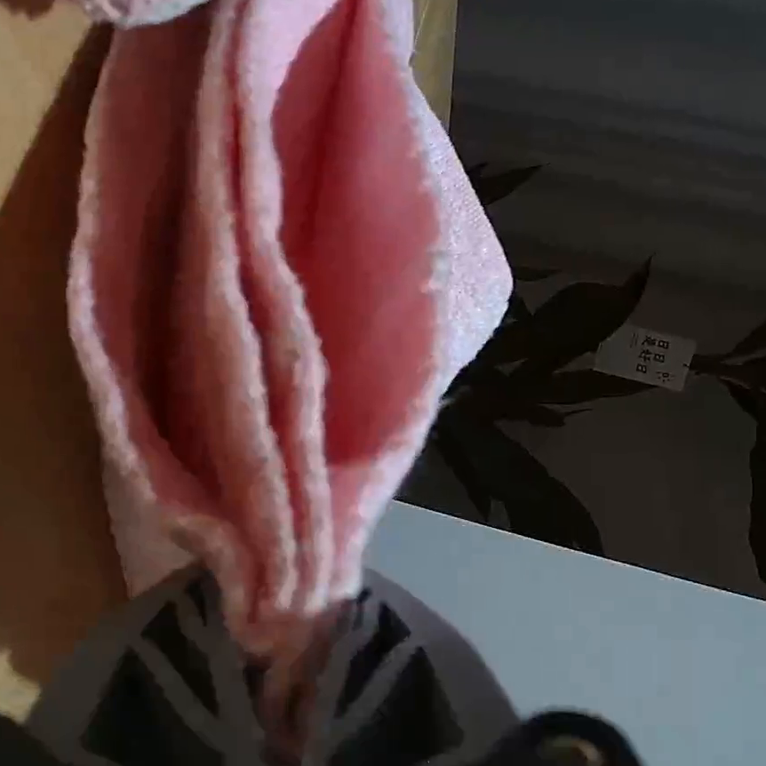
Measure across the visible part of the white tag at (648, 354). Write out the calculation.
Physical size ≈ 12.4 cm
Edges: (601, 342), (690, 365)
Size in pixels = √((690 - 601)² + (365 - 342)²) = 92 px
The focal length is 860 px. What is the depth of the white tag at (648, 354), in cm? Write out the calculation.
Distance = focal length × physical size / size in pixels = 860 × 12.4 / 92 = 115.9 cm
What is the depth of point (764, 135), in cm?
109.9
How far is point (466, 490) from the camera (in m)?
1.19
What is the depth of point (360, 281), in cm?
12.8
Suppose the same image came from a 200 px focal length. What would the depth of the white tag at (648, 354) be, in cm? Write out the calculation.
Distance = focal length × physical size / size in pixels = 200 × 12.4 / 92 = 27.0 cm
